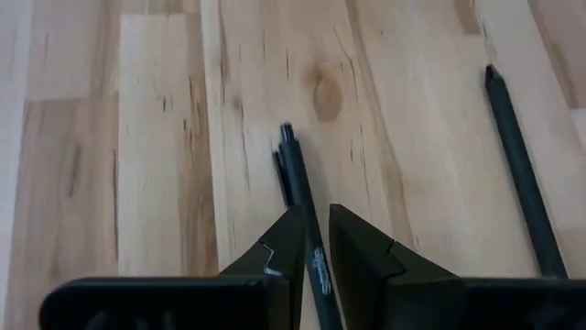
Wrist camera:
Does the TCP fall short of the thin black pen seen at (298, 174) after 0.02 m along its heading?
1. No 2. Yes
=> 2
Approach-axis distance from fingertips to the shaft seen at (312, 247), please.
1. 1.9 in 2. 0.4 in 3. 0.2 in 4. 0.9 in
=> 4
